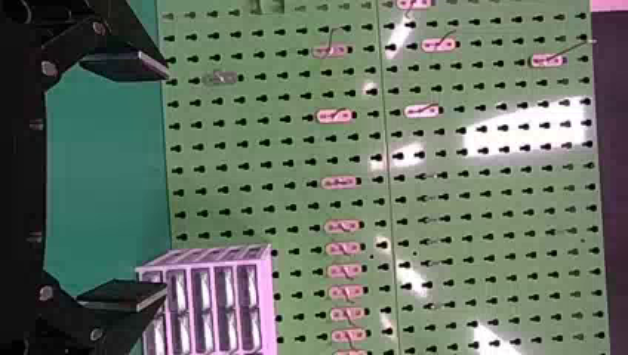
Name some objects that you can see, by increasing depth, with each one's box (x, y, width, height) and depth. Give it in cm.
1. pink pegboard hook: [317, 108, 37, 16], 71.7 cm
2. pink pegboard hook: [321, 176, 37, 13], 71.8 cm
3. pink pegboard hook: [324, 219, 37, 15], 71.8 cm
4. pink pegboard hook: [330, 306, 36, 19], 71.9 cm
5. pink pegboard hook: [326, 241, 35, 15], 71.9 cm
6. pink pegboard hook: [329, 284, 37, 18], 71.9 cm
7. pink pegboard hook: [327, 263, 36, 17], 72.0 cm
8. pink pegboard hook: [332, 327, 35, 22], 72.0 cm
9. pink pegboard hook: [404, 104, 37, 14], 72.3 cm
10. green pegboard: [158, 0, 451, 355], 72.3 cm
11. pink pegboard hook: [422, 30, 34, 22], 72.4 cm
12. pink pegboard hook: [530, 53, 37, 15], 72.6 cm

